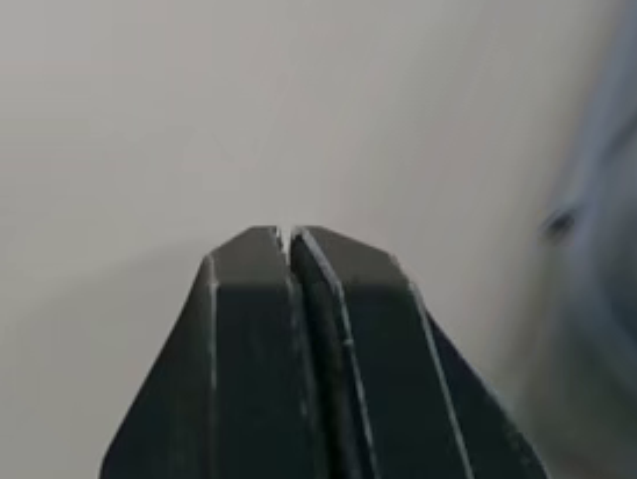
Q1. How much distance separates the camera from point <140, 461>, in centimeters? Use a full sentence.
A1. Looking through the camera, point <140, 461> is about 6.0 cm away.

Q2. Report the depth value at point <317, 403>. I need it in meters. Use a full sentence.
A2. In this image, the depth of point <317, 403> is roughly 0.065 m.

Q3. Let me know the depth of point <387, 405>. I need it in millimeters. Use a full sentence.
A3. Relative to the camera, point <387, 405> sits at a depth of 64 mm.

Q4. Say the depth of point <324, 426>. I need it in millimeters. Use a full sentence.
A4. Along the camera's viewing axis, point <324, 426> is 64 mm out.

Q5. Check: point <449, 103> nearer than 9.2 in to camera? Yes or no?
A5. Yes

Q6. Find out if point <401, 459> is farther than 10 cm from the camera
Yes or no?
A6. No

